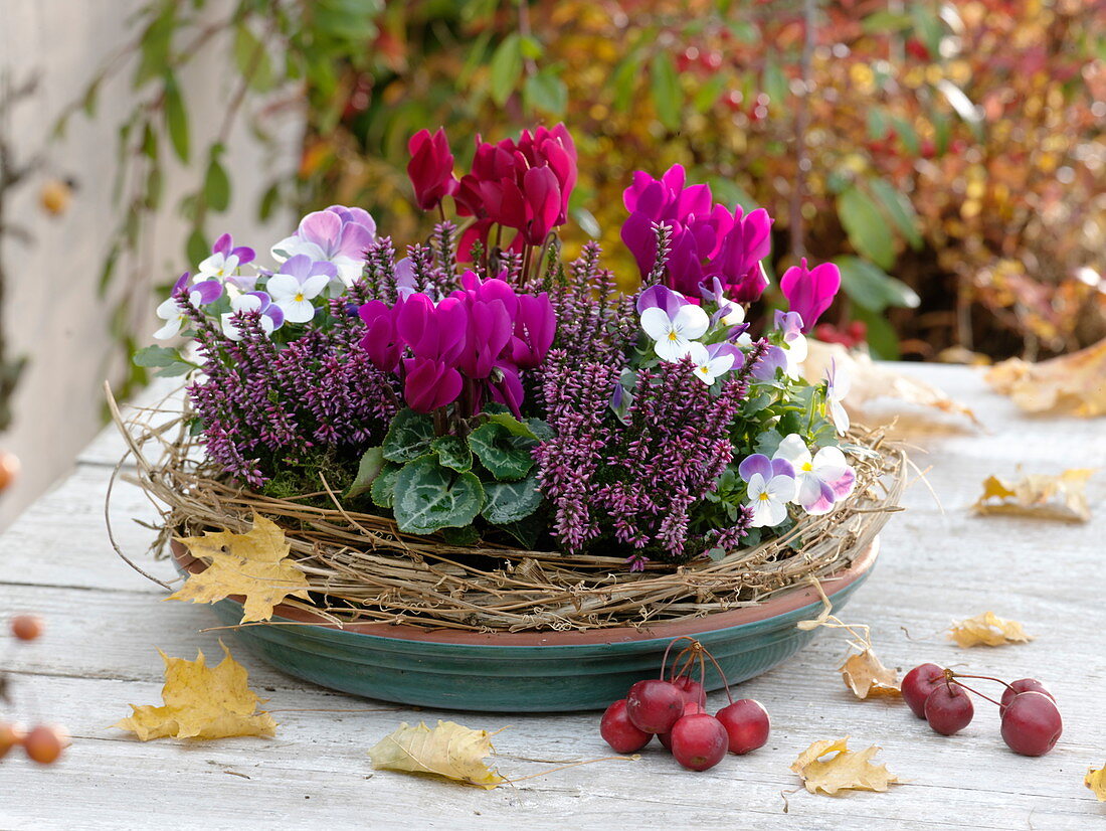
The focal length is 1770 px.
- sensor-to-teal ceramic bowl at pixel (528, 655) distance (inches): 33
- the yellow maple leaf at pixel (201, 702) distance from the spot at pixel (1042, 541) (inches): 22
- estimated 3D distance, the terracotta rim of bowl at pixel (578, 635) to the teal ceramic bowl at pixel (528, 655) (inches): 1
- the dried straw wreath depth estimate (inches): 33
